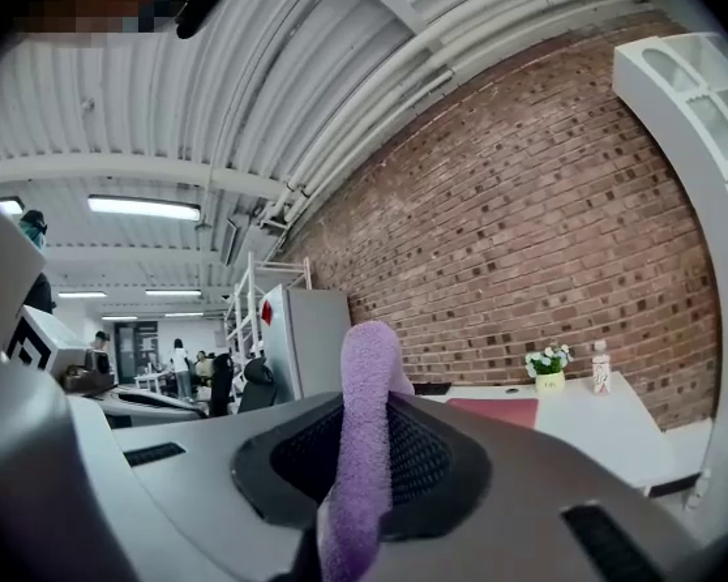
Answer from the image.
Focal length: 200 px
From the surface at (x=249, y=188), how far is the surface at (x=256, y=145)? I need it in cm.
43.5 cm
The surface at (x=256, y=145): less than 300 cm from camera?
yes
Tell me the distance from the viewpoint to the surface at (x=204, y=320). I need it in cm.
419.3 cm
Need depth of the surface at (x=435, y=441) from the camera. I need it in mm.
59 mm
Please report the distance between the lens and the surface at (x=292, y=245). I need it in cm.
250.0 cm
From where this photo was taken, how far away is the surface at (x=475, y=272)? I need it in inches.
36.3 in
